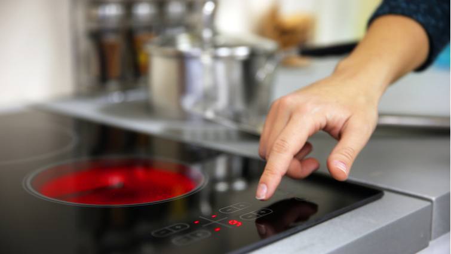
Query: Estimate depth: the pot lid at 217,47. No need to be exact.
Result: 126 centimeters
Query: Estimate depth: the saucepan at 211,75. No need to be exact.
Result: 126 centimeters
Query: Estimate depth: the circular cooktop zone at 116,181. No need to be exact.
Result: 100 centimeters
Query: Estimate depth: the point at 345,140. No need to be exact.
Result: 91 centimeters
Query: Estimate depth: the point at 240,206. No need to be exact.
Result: 89 centimeters
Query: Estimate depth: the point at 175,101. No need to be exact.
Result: 128 centimeters
